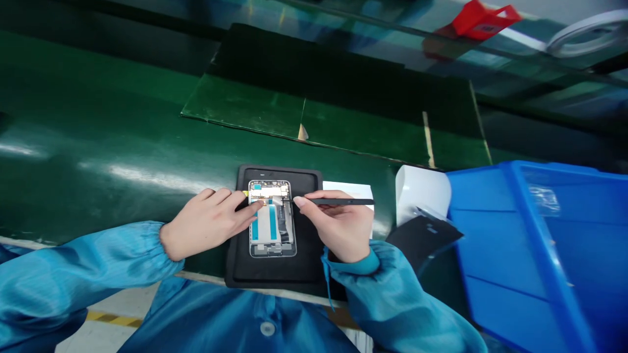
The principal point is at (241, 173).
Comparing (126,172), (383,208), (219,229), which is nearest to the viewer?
(219,229)

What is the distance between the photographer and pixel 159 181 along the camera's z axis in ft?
0.915

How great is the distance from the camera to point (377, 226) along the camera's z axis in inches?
11.88

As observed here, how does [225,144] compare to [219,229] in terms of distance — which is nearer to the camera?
[219,229]

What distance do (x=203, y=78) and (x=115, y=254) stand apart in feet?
1.416

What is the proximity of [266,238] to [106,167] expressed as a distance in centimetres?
32.7

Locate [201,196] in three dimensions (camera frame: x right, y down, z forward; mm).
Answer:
(-57, 44, 221)

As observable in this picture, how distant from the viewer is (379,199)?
0.320 metres

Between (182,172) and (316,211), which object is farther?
(182,172)

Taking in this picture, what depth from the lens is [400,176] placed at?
1.053ft

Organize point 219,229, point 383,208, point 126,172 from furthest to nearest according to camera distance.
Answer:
point 383,208 → point 126,172 → point 219,229

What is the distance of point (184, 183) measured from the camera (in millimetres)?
281

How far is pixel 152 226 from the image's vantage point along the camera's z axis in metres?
0.199

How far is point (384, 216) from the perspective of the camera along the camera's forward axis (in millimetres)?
308

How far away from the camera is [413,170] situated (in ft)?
1.052

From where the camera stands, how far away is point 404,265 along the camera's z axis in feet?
0.675

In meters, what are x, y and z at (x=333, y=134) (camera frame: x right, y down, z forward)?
(0.196, -0.109, 0.332)

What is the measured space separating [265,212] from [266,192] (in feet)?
0.150

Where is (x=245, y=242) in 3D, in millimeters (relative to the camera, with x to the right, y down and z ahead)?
(7, 147, 250)

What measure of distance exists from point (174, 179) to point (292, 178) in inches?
8.55

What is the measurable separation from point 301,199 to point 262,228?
95mm

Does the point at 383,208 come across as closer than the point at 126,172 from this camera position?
No

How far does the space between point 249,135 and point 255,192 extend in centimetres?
15.4
